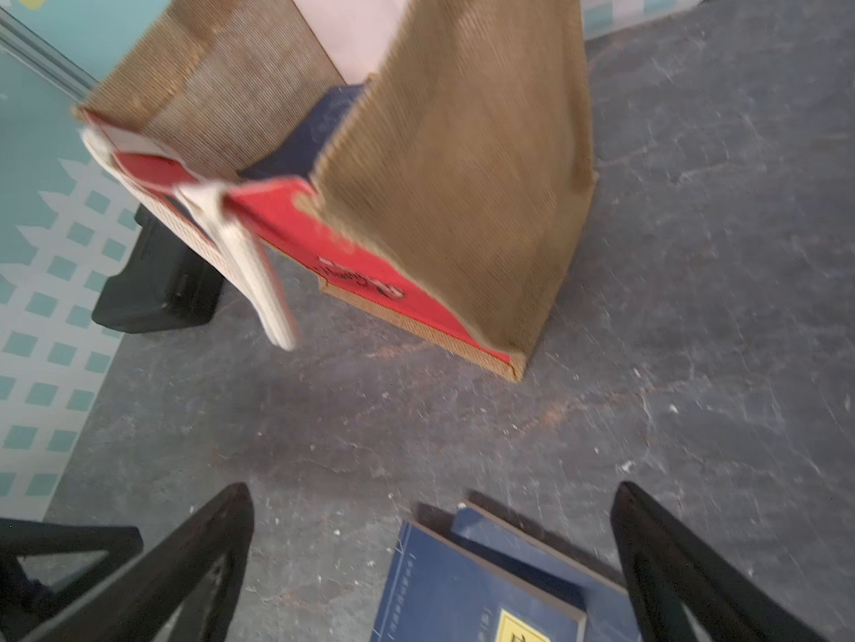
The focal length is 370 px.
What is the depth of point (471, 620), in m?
0.230
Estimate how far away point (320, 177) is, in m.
0.105
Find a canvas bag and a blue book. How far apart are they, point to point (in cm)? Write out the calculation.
Canvas bag: at (440, 206), depth ≈ 15.6 cm
Blue book: at (451, 599), depth ≈ 23.9 cm
Difference across the image ≈ 21.8 cm
Depth difference = 23.9 − 15.6 = 8.3 cm
Total distance = √(difference across the image² + depth difference²) = √(21.8² + 8.3²) = 23.3 cm
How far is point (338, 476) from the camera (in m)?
0.336
